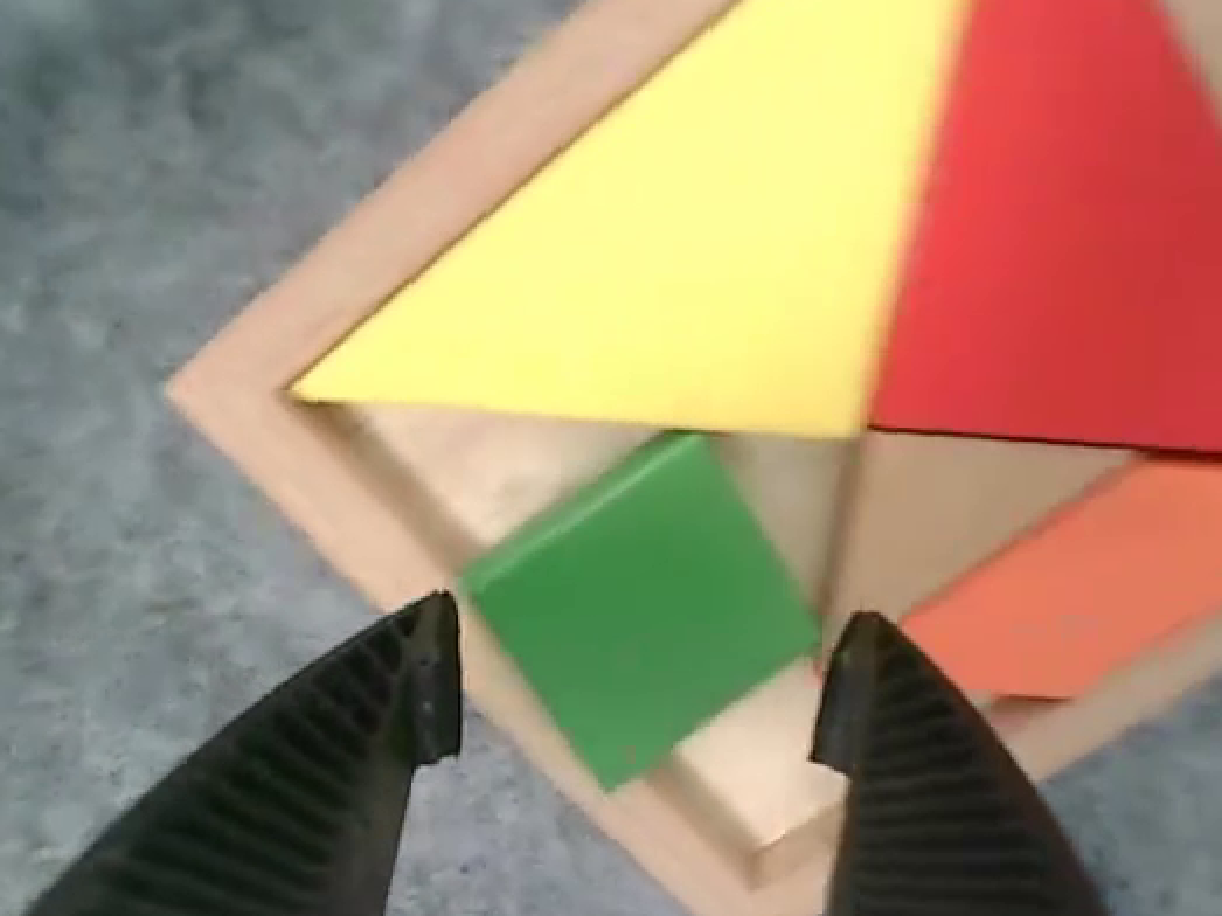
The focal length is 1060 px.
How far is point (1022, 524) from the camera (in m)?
0.136
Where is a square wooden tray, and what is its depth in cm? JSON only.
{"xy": [456, 150], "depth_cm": 11.9}
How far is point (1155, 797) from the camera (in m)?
0.164
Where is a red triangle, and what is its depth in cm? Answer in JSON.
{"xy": [1085, 232], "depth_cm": 12.2}
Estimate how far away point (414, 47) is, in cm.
12.5
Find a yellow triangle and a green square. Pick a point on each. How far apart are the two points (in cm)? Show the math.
Yellow triangle: at (711, 255), depth ≈ 12.3 cm
Green square: at (641, 592), depth ≈ 13.8 cm
Gap in the image plane ≈ 4.1 cm
Depth gap = 13.8 - 12.3 = 1.5 cm
Straight-line distance = √(gap in the image plane² + depth gap²) = √(4.1² + 1.5²) = 4.4 cm
